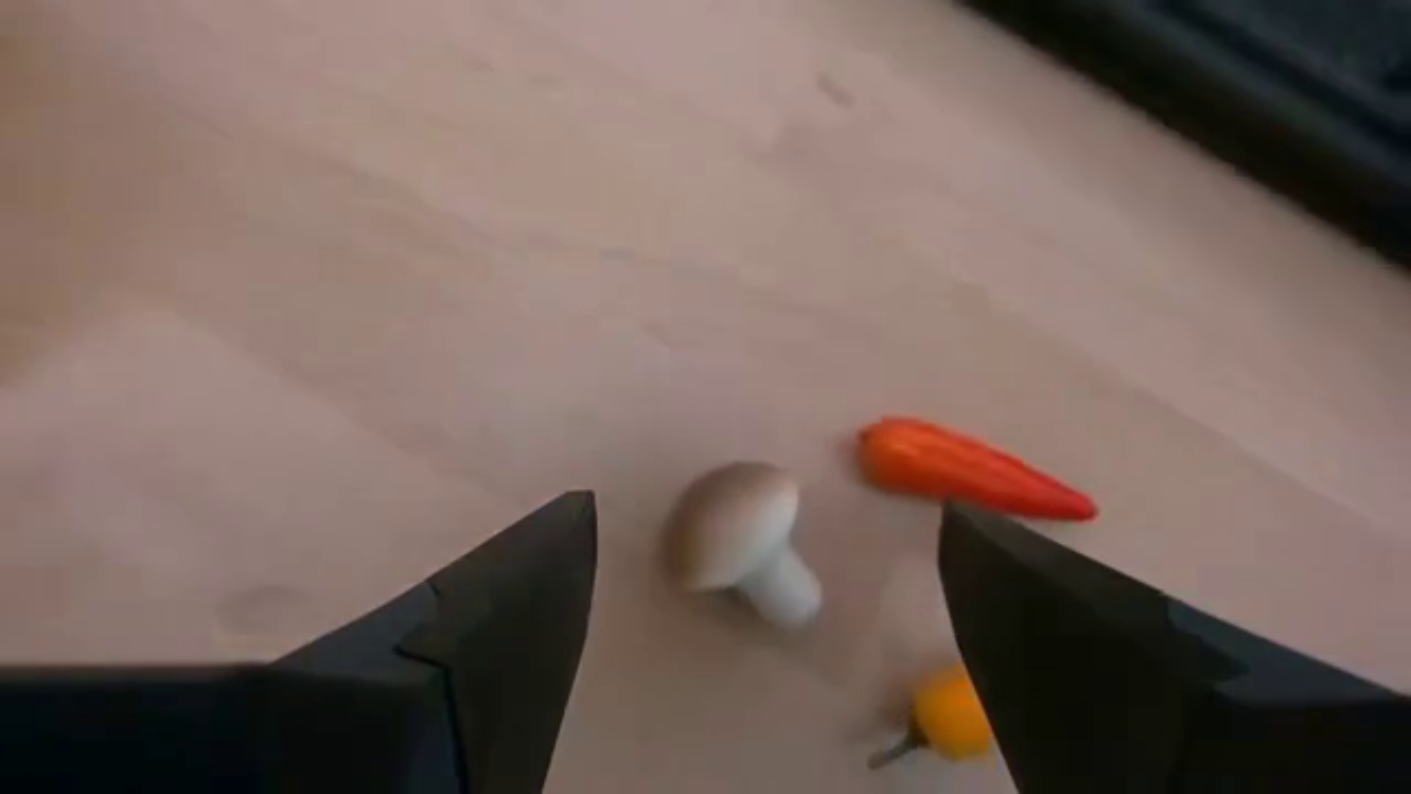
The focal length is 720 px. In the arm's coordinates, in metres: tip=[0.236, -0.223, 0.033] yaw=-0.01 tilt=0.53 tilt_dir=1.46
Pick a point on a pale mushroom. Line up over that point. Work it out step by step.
Pale mushroom: pixel (741, 537)
Going straight down, the gripper lands at: (750, 524)
Gap right in the image ≈ -0.002 m
Gap up in the image ≈ -0.003 m
Image right, in the arm's axes = (cos(yaw), sin(yaw)) = (cos(-0.01), sin(-0.01)) = (1.000, -0.010)
Image up, in the arm's axes = (-sin(yaw), cos(yaw)) = (0.010, 1.000)
Move = gap right × image right + gap up × image up = -0.002 × (1.000, -0.010) + (-0.003) × (0.010, 1.000) = (-0.002, -0.003) m
New position = tip + move = (0.236, -0.223) + (-0.002, -0.003) = (0.234, -0.226) m
Distance to move = √((-0.002)² + (-0.003)²) = 0.004 m
Lined up before moving (within 0.02 m)? 0.004 < 0.02, so yes
